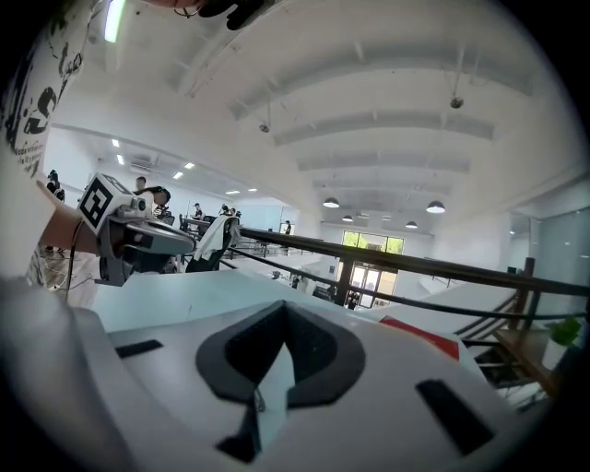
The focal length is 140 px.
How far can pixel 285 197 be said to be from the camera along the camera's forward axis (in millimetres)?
4807

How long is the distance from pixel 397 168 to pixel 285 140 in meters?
3.55

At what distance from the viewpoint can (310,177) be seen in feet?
17.93

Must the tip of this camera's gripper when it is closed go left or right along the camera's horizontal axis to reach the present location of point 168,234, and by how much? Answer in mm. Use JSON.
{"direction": "left", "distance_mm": 164}

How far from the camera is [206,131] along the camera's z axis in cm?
225.6

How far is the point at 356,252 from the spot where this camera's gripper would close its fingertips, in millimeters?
736

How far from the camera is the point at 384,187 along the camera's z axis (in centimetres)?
431.9

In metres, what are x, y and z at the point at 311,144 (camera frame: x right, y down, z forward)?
(0.684, -2.723, 3.742)

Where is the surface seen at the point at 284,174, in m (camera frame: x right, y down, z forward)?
(-0.137, -2.021, 4.484)

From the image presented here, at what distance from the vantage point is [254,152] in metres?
3.38

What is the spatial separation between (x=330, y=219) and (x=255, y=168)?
408.8 cm

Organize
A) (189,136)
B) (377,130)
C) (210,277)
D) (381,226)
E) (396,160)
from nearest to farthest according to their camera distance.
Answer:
(210,277), (189,136), (377,130), (396,160), (381,226)

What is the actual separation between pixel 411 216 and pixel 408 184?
154.1cm

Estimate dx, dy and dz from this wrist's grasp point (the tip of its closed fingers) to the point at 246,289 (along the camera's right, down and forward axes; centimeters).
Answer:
(-19.3, 21.2, 51.8)

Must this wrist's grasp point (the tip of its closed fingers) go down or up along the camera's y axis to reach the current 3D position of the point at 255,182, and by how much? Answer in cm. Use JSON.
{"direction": "up", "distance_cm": 147.7}

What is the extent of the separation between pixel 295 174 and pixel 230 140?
8.899 ft

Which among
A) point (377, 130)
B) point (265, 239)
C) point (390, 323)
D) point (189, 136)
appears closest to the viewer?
point (390, 323)

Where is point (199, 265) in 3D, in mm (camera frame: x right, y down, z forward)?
(-729, 259, 1017)

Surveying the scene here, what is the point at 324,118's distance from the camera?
2696 mm

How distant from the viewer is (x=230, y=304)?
0.47m

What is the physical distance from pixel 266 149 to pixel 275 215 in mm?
2551

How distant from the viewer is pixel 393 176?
3.88m

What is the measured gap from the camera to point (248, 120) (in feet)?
9.07

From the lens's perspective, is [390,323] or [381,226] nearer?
[390,323]

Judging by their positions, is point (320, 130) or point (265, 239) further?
point (320, 130)

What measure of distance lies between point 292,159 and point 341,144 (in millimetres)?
1812

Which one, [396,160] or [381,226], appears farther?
[381,226]
